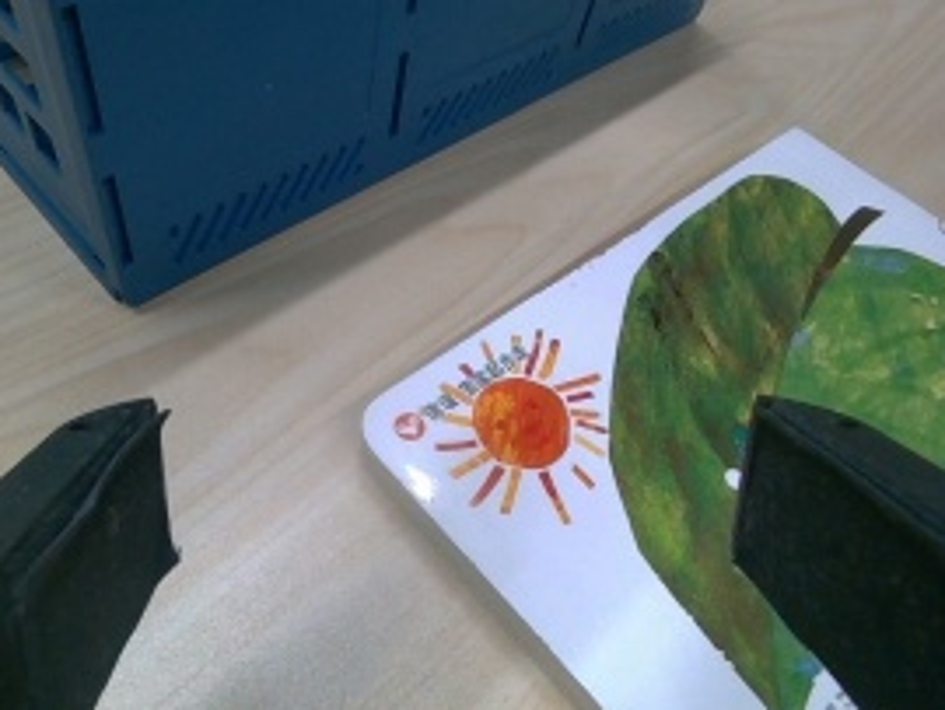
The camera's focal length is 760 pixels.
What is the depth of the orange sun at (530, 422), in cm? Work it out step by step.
Real size ≈ 3.3 cm
Edges: (453, 410), (598, 433)
Apparent size = √((598 - 453)² + (433 - 410)²) = 147 px
Depth = focal length · real size / apparent size = 760 · 3.3 / 147 = 17.1 cm
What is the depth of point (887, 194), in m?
0.222
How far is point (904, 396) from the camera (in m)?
0.180
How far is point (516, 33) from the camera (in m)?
0.217
